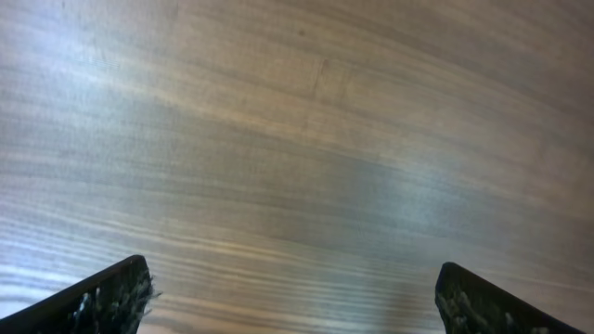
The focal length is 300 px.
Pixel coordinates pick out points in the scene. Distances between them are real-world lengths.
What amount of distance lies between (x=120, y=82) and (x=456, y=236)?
1.553 ft

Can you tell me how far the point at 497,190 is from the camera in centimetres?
44.9

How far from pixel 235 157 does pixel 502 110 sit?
38.4 centimetres

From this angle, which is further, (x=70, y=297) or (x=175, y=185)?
(x=175, y=185)

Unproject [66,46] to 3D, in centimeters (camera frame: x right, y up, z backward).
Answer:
(-22.2, 11.6, -28.5)

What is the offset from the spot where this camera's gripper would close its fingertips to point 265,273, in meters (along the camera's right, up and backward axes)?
(-0.038, -0.096, -0.275)

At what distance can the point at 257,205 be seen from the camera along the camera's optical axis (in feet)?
1.17

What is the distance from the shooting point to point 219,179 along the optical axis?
0.34 meters

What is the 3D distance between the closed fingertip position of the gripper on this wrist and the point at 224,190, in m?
0.26

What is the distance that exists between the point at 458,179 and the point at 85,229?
46.6 centimetres

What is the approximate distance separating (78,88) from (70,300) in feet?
0.99

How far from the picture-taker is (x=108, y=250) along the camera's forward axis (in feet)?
1.05

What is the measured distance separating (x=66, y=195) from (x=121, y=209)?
0.05 metres

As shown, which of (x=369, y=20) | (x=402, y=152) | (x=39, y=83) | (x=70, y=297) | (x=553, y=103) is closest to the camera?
(x=70, y=297)

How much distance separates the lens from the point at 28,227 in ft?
0.97

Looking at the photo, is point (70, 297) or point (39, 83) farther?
point (39, 83)

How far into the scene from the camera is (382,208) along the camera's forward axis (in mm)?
401

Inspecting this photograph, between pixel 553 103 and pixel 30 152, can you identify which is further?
pixel 553 103

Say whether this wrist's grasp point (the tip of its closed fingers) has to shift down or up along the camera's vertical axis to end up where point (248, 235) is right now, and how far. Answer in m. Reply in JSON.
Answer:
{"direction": "down", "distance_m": 0.046}

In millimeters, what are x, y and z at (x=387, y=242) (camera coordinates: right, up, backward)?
(122, -102, -410)

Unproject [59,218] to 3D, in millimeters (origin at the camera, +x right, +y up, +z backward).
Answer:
(-242, -52, -303)

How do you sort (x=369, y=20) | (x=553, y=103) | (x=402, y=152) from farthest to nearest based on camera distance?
(x=553, y=103) > (x=402, y=152) > (x=369, y=20)

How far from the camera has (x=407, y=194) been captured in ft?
1.34

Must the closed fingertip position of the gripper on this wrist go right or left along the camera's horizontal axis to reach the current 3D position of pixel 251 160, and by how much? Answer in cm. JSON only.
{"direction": "left", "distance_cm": 5.1}

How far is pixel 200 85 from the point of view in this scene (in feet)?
1.05

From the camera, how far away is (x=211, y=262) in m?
0.35

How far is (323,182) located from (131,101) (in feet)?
0.75
